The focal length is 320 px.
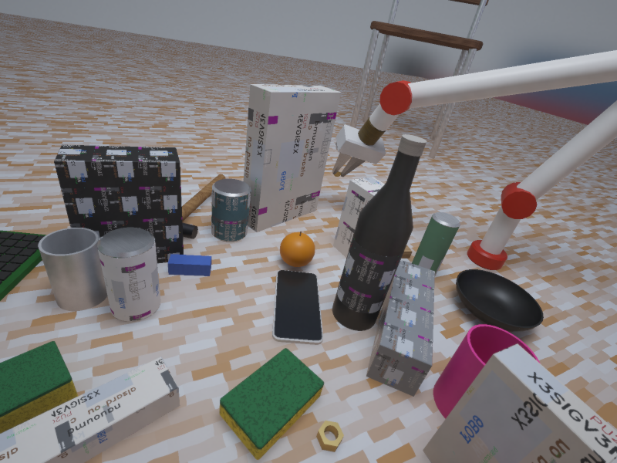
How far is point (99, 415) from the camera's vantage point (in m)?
0.319

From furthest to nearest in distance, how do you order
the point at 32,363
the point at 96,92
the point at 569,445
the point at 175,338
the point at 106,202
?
the point at 96,92 → the point at 106,202 → the point at 175,338 → the point at 32,363 → the point at 569,445

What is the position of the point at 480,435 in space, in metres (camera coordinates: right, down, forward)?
(0.163, 0.193, 0.308)

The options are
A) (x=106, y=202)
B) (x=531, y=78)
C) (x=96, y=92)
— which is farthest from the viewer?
(x=96, y=92)

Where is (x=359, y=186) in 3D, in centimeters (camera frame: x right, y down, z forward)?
(9.7, -8.5, 61.2)

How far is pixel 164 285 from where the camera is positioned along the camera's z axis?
53.1cm

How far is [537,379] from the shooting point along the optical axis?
272 mm

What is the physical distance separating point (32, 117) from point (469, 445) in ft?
4.583

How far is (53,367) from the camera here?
34.9 cm

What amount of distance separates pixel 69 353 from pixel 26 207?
0.400 m

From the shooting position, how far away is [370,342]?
504 mm

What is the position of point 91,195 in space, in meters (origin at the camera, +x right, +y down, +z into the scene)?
(-0.312, -0.051, 0.466)

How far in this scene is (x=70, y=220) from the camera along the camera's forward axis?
1.551 feet

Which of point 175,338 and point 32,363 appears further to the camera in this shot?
point 175,338

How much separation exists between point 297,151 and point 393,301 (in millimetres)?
363

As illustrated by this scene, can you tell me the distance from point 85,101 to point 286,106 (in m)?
1.120

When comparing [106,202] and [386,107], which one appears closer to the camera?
[106,202]

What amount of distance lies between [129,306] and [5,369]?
0.132m

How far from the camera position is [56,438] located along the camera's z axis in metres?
0.297

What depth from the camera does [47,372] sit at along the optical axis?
1.128 ft

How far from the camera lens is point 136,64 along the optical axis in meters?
2.135

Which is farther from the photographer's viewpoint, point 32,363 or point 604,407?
point 604,407

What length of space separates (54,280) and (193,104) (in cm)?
129.2
